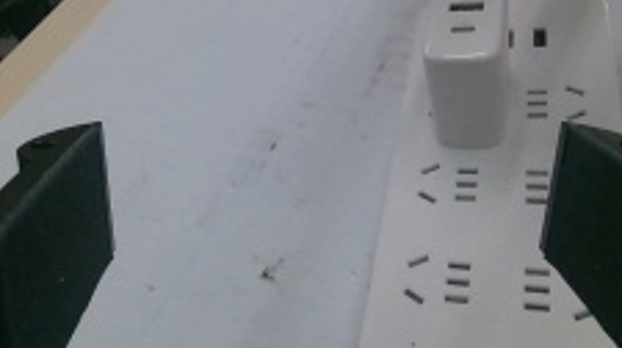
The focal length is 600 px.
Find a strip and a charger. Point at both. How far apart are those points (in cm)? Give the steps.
Strip: at (490, 305), depth ≈ 19.8 cm
Charger: at (465, 70), depth ≈ 21.2 cm
Gap in the image plane ≈ 8.0 cm
Depth gap = 21.2 - 19.8 = 1.4 cm
Distance = √(gap in the image plane² + depth gap²) = √(8.0² + 1.4²) = 8.1 cm
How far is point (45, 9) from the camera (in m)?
1.150
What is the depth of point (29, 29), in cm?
114.6
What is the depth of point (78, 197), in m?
0.092
